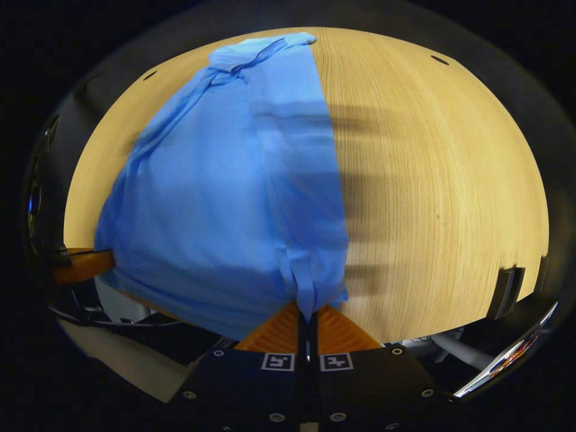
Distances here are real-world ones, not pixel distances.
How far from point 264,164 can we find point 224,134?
0.206 feet

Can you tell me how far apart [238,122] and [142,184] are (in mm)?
134

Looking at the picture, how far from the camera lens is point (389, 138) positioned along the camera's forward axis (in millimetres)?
152

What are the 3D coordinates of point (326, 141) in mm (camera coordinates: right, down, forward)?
(33, -74, 154)

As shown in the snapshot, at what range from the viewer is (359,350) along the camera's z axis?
7.0 centimetres

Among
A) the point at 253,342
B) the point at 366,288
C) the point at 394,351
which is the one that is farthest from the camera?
the point at 366,288

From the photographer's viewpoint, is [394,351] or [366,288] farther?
[366,288]

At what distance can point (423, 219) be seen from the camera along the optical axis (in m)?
0.133

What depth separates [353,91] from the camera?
0.173m

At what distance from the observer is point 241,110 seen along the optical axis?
16.9 centimetres

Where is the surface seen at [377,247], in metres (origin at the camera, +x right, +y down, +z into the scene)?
(0.069, 0.028, 0.136)

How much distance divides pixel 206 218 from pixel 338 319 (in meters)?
0.138

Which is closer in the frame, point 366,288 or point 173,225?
point 366,288

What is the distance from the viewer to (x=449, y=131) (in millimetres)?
146

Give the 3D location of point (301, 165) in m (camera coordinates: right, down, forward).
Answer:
(0.010, -0.046, 0.149)

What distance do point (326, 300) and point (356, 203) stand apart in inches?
3.48

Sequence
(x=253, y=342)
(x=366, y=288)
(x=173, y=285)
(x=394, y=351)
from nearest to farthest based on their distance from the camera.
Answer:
(x=394, y=351)
(x=253, y=342)
(x=366, y=288)
(x=173, y=285)

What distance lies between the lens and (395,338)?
116mm

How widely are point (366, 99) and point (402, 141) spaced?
0.073m

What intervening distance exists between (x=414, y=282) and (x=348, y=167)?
12.4cm

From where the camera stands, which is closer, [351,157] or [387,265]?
[387,265]

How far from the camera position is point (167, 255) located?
0.158m

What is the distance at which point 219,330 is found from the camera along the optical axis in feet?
0.462
